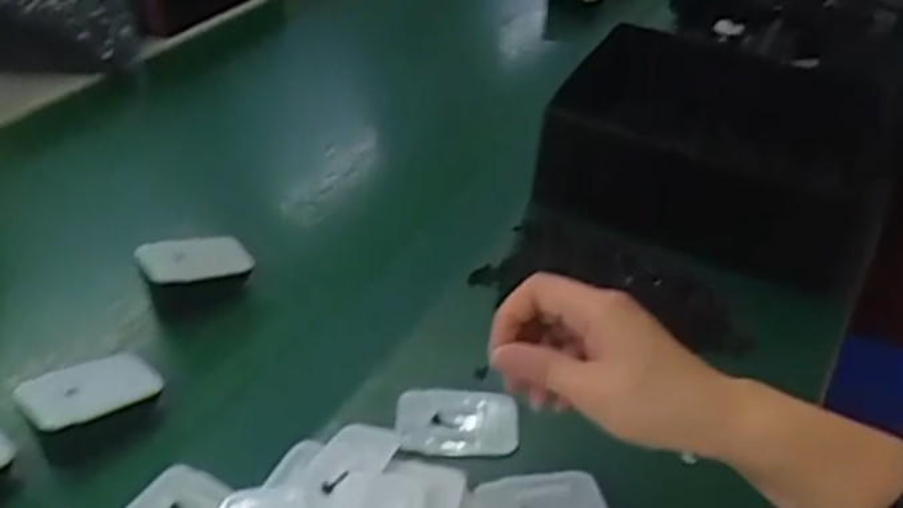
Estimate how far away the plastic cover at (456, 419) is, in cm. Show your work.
Edge pixels: (394, 423), (518, 423)
Physical size ~ 7.3 cm
Apparent size = 518 - 394 = 124 px
Focal length ~ 810 px
Depth = focal length * physical size / apparent size = 810 * 7.3 / 124 = 47.7 cm
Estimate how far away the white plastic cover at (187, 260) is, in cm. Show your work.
Edge pixels: (138, 265), (253, 256)
Physical size ~ 7.7 cm
Apparent size = sqrt((253 - 138)**2 + (265 - 256)**2) = 115 px
Depth = focal length * physical size / apparent size = 810 * 7.7 / 115 = 54.2 cm
